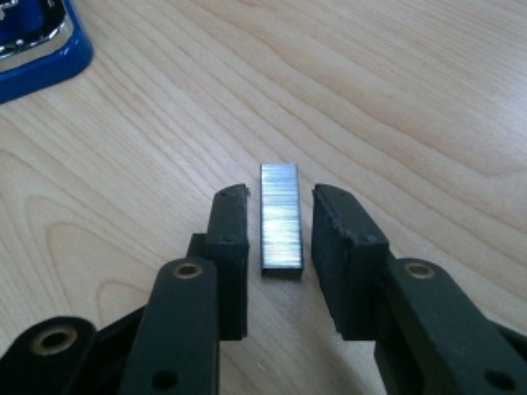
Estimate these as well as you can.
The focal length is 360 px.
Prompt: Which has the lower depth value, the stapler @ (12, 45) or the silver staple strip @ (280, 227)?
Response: Should be the silver staple strip.

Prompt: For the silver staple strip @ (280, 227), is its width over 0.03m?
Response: no

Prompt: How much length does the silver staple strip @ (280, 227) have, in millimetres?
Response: Roughly 29mm.

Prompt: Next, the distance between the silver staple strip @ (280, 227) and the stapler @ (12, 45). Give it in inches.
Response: 5.2in or so.

